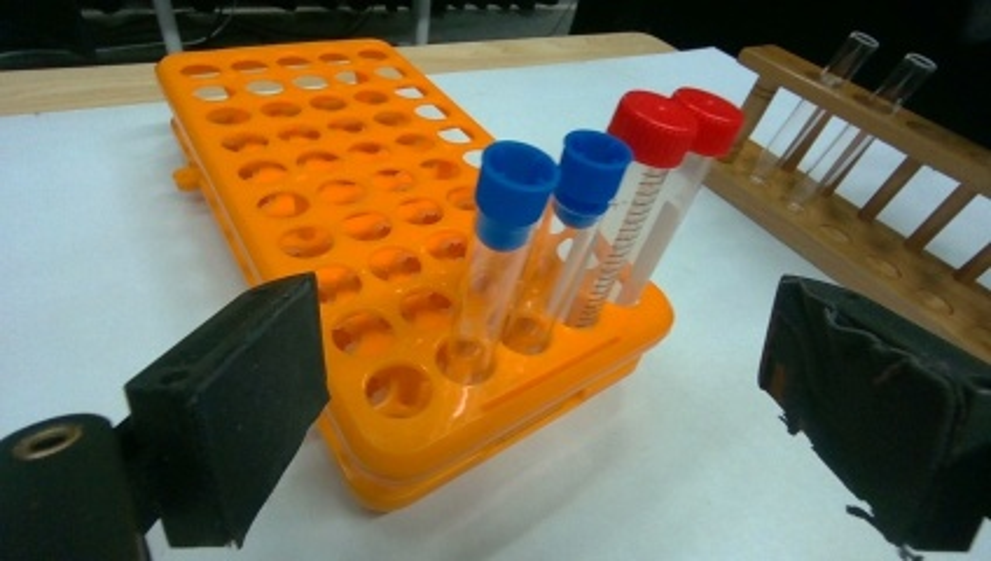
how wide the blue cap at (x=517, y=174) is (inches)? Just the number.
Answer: 0.5
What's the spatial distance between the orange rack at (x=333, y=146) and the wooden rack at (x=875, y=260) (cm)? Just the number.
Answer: 30.7
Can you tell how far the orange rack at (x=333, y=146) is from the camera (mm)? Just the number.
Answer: 219
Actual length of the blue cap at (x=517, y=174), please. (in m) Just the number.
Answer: 0.023
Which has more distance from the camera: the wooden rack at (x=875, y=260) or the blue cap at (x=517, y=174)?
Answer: wooden rack
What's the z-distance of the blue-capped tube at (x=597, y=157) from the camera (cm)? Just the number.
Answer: 12.0
